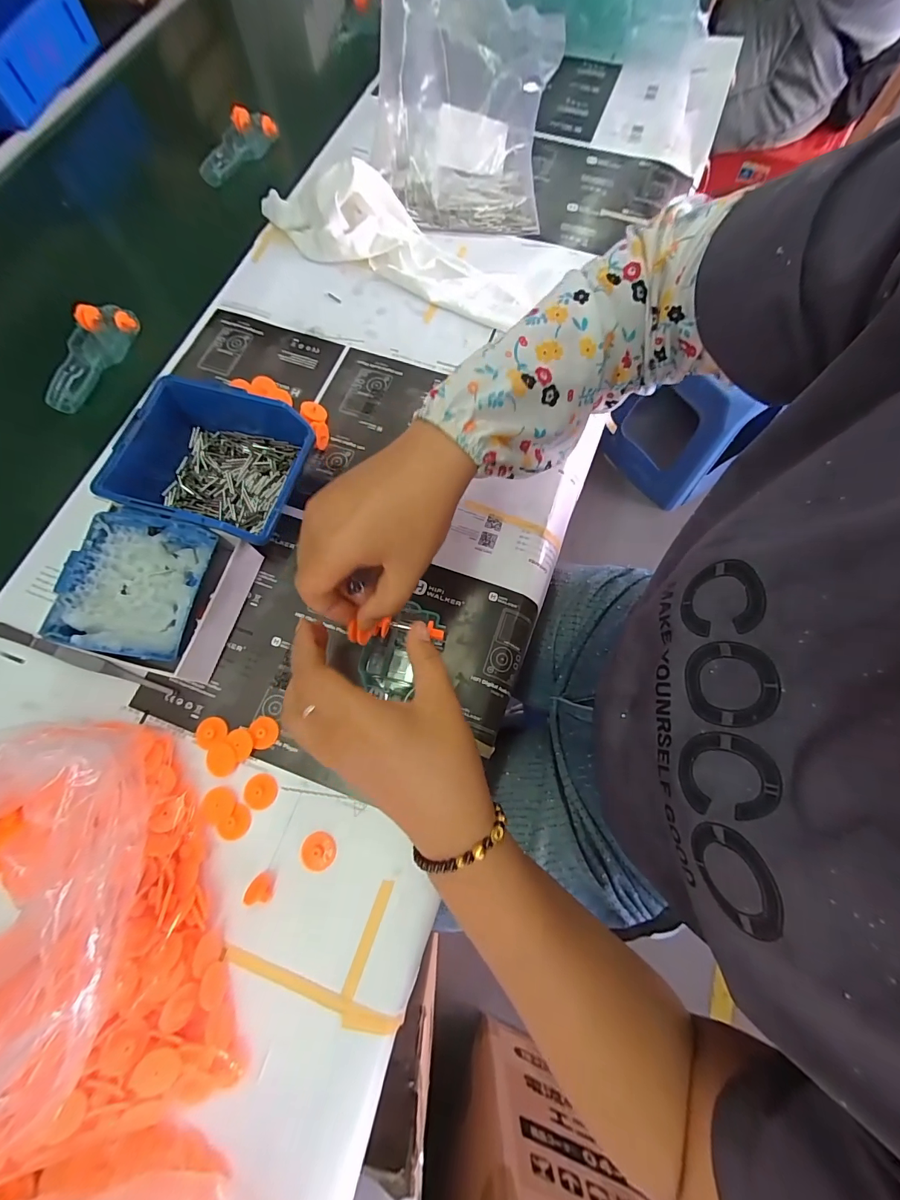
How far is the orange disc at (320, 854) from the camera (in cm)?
27.8
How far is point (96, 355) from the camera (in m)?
0.400
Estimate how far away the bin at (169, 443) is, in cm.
33.2
